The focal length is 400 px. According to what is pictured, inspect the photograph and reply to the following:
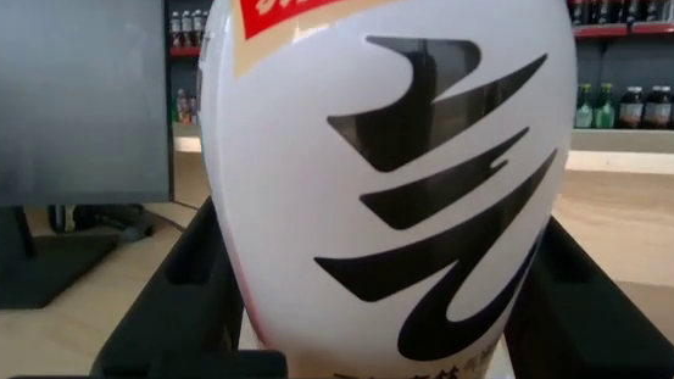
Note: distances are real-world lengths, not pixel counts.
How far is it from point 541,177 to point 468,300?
25mm

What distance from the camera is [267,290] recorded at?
7.5cm

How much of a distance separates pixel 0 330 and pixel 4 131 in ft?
0.778

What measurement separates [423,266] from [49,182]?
549 millimetres

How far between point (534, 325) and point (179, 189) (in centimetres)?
57.5

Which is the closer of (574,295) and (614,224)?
(574,295)

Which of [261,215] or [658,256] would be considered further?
[658,256]

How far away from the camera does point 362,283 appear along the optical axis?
0.068 m

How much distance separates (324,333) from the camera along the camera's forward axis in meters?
0.076

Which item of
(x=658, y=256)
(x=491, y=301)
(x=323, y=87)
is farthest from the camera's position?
(x=658, y=256)

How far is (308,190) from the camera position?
6.1cm

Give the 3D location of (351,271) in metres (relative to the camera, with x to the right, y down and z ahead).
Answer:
(0.002, 0.014, 0.067)

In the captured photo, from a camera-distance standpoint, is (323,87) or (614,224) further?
(614,224)

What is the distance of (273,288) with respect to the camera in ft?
0.240

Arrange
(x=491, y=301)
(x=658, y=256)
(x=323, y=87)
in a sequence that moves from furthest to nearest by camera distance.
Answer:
(x=658, y=256) → (x=491, y=301) → (x=323, y=87)

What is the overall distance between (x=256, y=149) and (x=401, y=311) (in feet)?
0.125

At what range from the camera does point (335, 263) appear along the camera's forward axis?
6.7 centimetres

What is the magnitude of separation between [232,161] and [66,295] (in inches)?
20.80

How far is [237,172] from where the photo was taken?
2.51 inches

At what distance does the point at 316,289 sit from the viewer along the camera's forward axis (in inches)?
2.77

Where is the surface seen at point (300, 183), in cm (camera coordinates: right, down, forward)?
(-0.6, -0.1, 6.1)

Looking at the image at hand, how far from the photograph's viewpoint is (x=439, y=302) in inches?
2.82

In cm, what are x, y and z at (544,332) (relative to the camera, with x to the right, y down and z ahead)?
(3.9, 2.7, 7.6)
